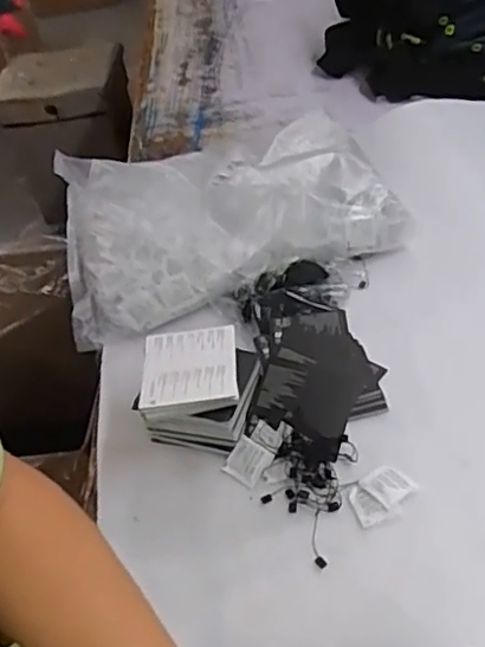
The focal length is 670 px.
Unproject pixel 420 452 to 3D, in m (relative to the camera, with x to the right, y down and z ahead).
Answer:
(0.177, 0.128, 0.656)

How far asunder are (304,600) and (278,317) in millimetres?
323

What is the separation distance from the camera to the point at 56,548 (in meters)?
0.39

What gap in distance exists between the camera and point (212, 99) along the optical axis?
138.4 centimetres

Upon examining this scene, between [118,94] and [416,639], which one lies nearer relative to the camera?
[416,639]

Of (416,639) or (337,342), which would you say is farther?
(337,342)

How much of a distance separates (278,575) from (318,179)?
53.3cm

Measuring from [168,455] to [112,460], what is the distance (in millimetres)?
61

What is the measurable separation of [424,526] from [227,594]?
182mm

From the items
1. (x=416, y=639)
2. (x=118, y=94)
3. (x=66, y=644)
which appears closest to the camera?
(x=66, y=644)

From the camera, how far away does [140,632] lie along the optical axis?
38.6cm

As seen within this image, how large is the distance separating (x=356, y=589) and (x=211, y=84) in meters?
1.13

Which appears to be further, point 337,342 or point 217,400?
point 337,342

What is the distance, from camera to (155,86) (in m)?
1.43

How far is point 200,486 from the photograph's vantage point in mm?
680

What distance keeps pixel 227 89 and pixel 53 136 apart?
130.0 cm

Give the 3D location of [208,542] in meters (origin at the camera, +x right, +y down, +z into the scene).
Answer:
(-0.030, 0.200, 0.629)

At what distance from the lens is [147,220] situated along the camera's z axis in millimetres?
892

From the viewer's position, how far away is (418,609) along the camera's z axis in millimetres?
541

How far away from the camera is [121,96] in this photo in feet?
7.43

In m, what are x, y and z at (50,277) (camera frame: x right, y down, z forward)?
(-0.364, -0.089, 1.330)

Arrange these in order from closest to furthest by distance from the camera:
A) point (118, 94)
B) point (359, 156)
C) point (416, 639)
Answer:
point (416, 639) < point (359, 156) < point (118, 94)

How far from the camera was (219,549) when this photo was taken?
620mm
